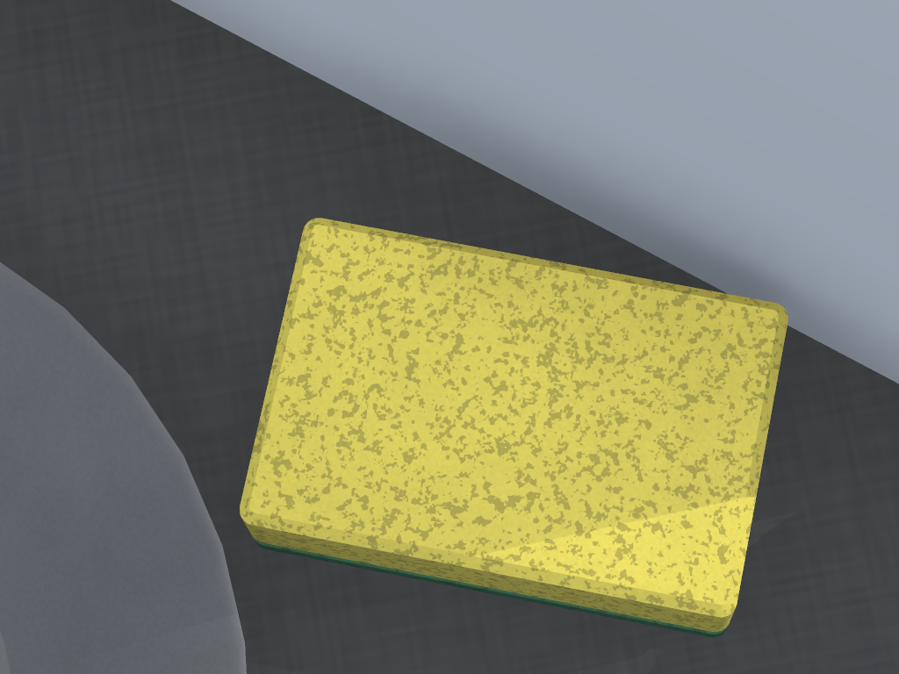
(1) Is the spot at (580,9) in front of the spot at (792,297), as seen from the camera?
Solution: Yes
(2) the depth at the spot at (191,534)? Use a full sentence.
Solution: The spot at (191,534) is at a depth of 50.5 cm.
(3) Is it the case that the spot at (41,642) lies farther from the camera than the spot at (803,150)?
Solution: Yes
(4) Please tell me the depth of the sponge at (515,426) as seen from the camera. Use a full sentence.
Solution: Seen from the camera, the sponge at (515,426) lies at a depth of 50.1 cm.
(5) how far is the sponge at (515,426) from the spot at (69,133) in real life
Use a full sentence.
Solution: As the crow flies, the spot at (69,133) to the sponge at (515,426) is 11.7 cm.
